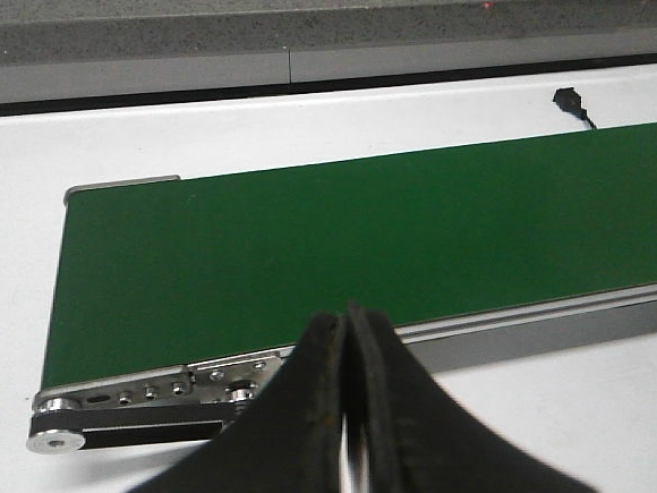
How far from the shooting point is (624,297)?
36.7 cm

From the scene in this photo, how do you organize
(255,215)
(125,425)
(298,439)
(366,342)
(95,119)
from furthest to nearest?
(95,119), (255,215), (125,425), (366,342), (298,439)

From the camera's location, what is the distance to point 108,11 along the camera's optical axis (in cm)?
50.3

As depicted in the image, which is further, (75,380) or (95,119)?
(95,119)

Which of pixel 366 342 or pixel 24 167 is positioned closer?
pixel 366 342

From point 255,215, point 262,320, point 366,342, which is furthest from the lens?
point 255,215

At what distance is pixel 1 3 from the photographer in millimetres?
506

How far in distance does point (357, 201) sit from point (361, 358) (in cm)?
31.3

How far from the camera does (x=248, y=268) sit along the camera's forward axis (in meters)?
0.36

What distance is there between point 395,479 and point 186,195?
36.2cm

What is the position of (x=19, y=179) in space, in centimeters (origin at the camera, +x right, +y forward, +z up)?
(-27.2, 50.2, 5.9)

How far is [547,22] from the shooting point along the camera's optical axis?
1.868 ft

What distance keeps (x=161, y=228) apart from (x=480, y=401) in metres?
0.25

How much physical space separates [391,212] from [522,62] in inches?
13.17

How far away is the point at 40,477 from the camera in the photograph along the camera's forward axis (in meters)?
0.35

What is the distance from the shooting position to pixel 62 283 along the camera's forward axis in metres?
0.35

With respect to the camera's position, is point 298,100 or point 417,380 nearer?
point 417,380

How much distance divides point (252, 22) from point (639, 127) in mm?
355

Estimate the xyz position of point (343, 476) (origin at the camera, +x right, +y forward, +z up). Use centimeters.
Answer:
(0.3, 9.5, -3.8)

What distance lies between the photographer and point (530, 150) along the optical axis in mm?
442

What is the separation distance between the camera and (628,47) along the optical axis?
626mm

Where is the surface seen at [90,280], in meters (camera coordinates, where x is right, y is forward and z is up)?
(-0.148, 0.356, -0.021)

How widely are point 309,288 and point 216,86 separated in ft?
1.01
